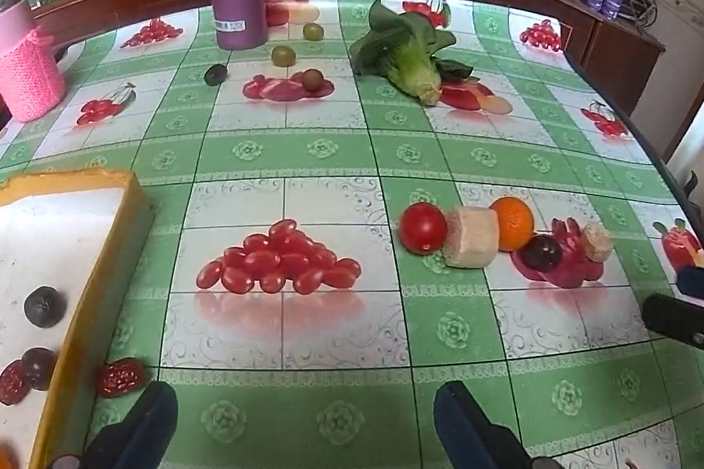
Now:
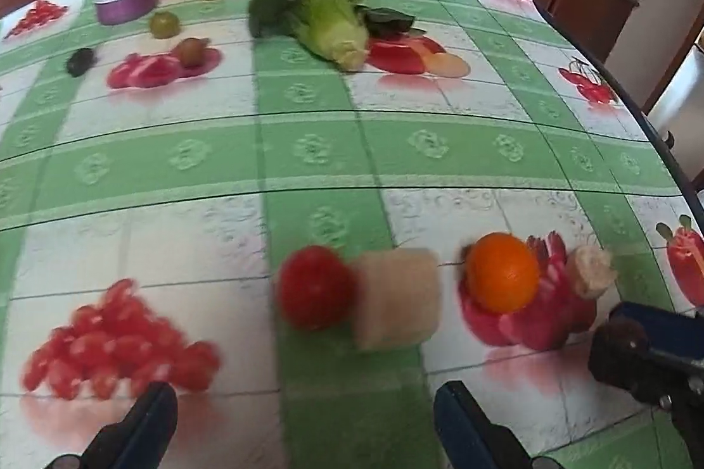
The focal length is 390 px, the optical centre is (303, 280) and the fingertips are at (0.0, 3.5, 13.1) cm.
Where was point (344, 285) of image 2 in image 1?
[443, 223]
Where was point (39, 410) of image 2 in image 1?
[211, 302]
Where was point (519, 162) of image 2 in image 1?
[546, 172]
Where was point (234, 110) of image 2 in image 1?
[350, 124]
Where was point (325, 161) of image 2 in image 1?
[417, 162]
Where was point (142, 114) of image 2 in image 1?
[280, 119]
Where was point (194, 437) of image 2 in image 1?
[342, 317]
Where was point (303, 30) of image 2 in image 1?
[394, 73]
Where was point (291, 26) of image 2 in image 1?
[385, 69]
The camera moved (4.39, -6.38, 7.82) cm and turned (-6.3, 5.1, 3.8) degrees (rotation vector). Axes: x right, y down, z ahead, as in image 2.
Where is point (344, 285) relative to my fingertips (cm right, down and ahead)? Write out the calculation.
Same point in image 1: (443, 223)
Lens distortion: small
With the camera's turn undone = (443, 223) rotated by (6.3, -5.1, -3.8) degrees = (402, 172)
Parallax in y = 172 - 285 = -113 px
Pixels from centre = 172 - 280 = -108 px
Depth = (focal length · move down - pixels from centre · move ahead) / parallax = (390 · (-6.38) - (-108) · 7.82) / (-113) = (-2488.2 - (-844.56)) / (-113) = -1643.64 / (-113) = 14.5 cm
Right of the camera = (x - centre x) · depth / focal length = (344 - 303) · 14.5 / 390 = 1.5 cm
Down from the camera = (y - centre y) · depth / focal length = (285 - 280) · 14.5 / 390 = 0.2 cm
Offset = (right, down, depth) - fingertips = (1.5, 0.2, 14.5) - (0.0, 3.5, 13.1) = (1.5, -3.3, 1.4) cm
Between the fingers? no
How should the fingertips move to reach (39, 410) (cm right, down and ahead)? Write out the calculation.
Same point in image 1: (211, 302)
Lens distortion: too large to triangulate
Estimated depth ≈ 13.4 cm
Right of the camera ≈ -11.5 cm
Down from the camera ≈ 5.6 cm
Offset = (right, down, depth) - fingertips = (-11.5, 5.6, 13.4) - (0.0, 3.5, 13.1) = (-11.5, 2.1, 0.3) cm
Between the fingers? no
